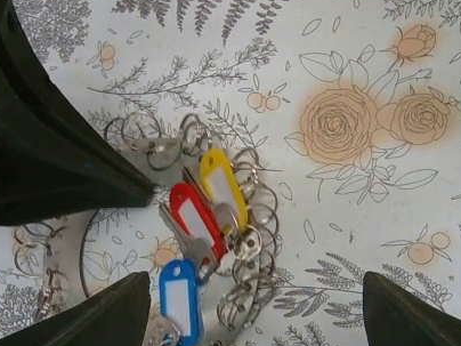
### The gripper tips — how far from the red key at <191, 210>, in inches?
Straight-line range from the fingertips to the red key at <191, 210>: 4.1 inches.

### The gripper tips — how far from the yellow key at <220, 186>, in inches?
Straight-line range from the fingertips to the yellow key at <220, 186>: 3.8 inches.

